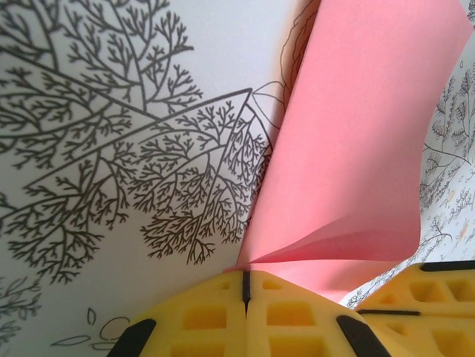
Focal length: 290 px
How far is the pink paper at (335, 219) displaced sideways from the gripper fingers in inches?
Right by 1.4 inches
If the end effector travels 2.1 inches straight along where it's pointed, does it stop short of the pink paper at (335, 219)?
Nope
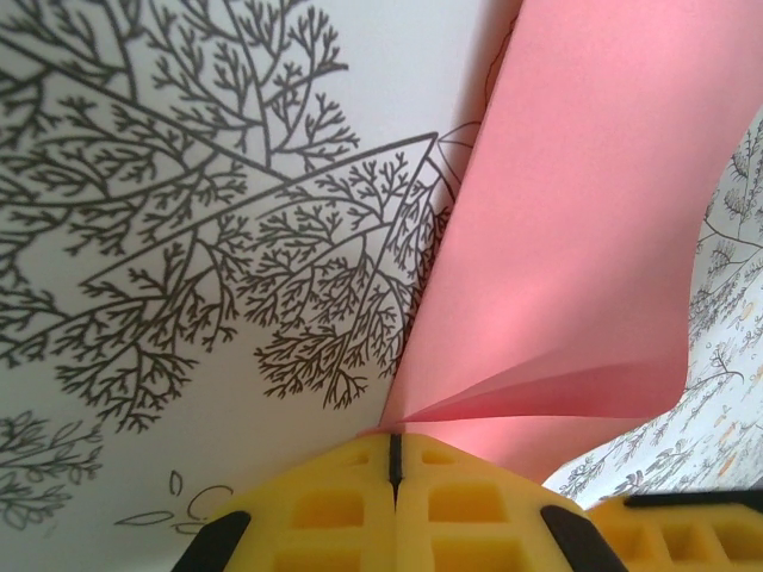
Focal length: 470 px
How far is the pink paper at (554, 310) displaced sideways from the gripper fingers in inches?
Right by 1.5 inches
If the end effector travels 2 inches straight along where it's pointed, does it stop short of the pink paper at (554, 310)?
Nope
